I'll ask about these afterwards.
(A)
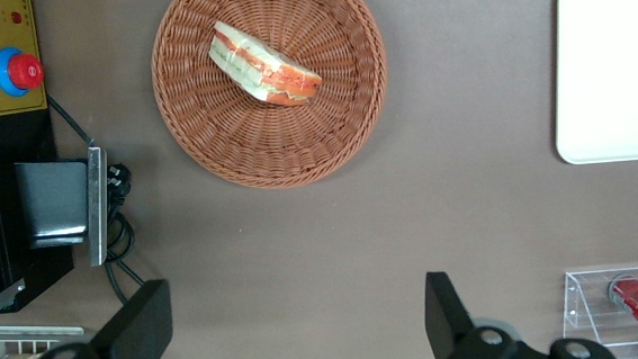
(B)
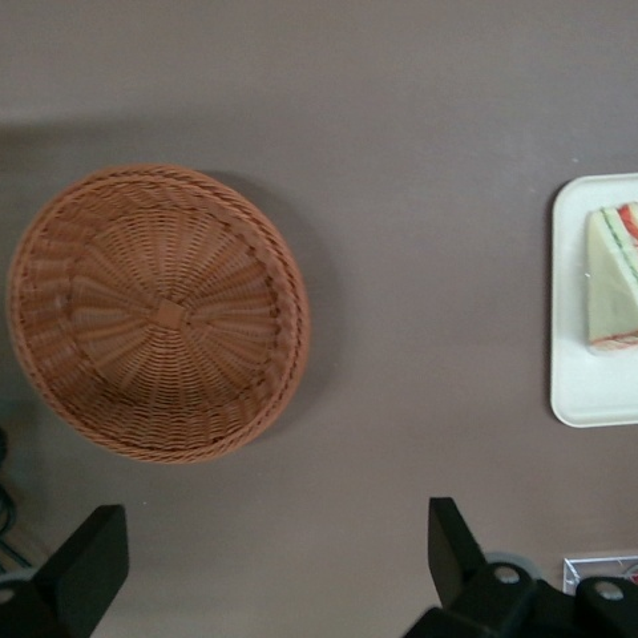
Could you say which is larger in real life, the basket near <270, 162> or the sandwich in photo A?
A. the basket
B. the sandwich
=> A. the basket
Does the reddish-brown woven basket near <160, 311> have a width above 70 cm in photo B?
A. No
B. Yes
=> A. No
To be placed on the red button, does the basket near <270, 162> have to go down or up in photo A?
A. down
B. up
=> B. up
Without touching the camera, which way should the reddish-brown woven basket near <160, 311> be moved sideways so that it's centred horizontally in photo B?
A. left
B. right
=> B. right
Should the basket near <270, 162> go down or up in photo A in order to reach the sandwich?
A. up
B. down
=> A. up
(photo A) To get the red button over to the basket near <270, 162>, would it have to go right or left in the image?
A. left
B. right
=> B. right
